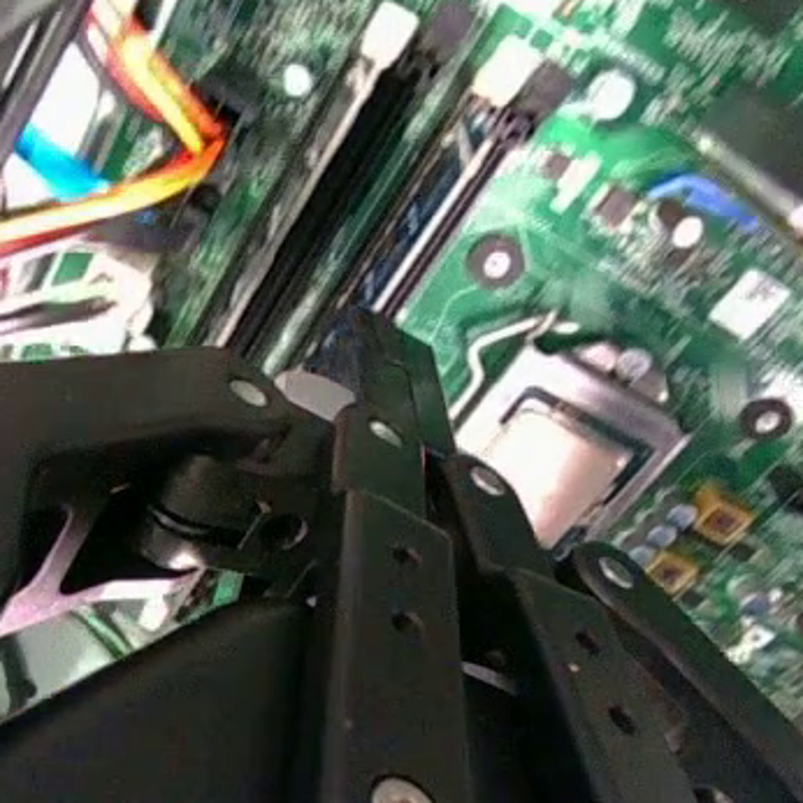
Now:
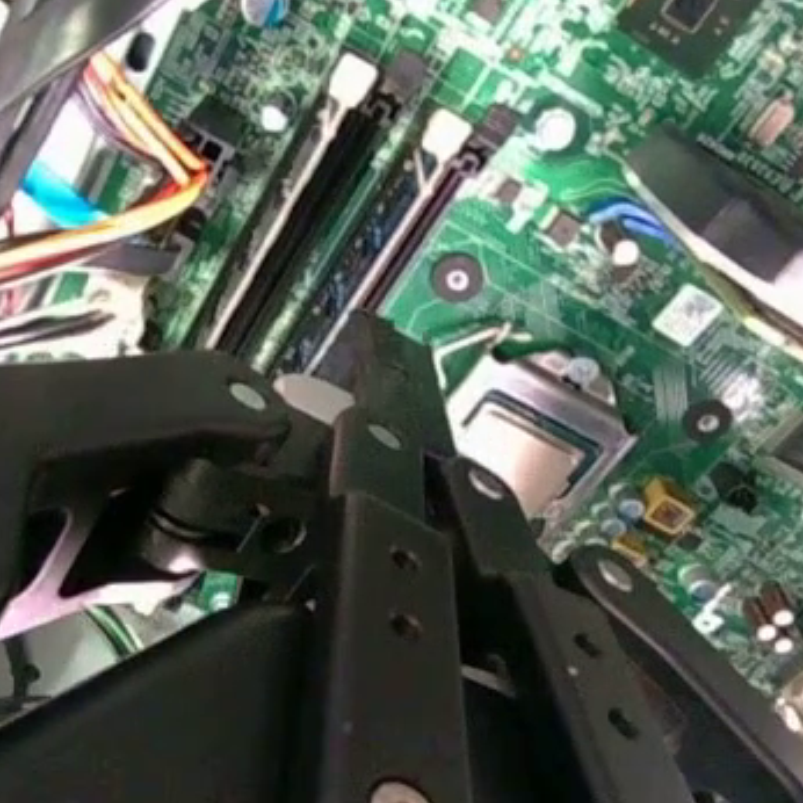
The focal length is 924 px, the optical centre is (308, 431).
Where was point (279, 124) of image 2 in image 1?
[303, 88]
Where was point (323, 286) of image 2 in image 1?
[350, 271]
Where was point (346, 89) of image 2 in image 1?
[382, 45]
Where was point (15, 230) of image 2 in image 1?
[8, 203]
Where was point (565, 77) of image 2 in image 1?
[621, 37]
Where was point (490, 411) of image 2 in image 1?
[529, 409]
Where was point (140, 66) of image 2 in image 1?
[148, 25]
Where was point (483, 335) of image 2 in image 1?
[524, 325]
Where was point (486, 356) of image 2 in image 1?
[526, 348]
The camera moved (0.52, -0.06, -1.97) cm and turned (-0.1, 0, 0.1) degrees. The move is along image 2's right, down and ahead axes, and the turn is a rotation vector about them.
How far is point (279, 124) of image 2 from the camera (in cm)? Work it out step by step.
Same point in image 1: (303, 88)
Lens distortion: small
Corrected for the turn = (303, 88) rotated by (0.1, 0, -0.1) degrees = (302, 86)
Shift in y = 86 − 124 = -38 px
Pixels from centre = 86 − 431 = -345 px
Depth = (focal length × move down − pixels from centre × move ahead) / shift = (924 × (-0.06) − (-345) × (-1.97)) / (-38) = (-55.44 − 679.65) / (-38) = -735.09 / (-38) = 19.3 cm
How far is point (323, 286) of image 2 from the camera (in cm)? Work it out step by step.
Same point in image 1: (350, 271)
Lens distortion: small
Corrected for the turn = (350, 271) rotated by (0.1, 0, -0.1) degrees = (350, 269)
Shift in x = 350 − 323 = 27 px
Pixels from centre = 350 − 308 = 42 px
Depth = (focal length × move right − pixels from centre × move ahead) / shift = (924 × 0.52 − 42 × (-1.97)) / 27 = (480.48 − (-82.74)) / 27 = 563.22 / 27 = 20.9 cm
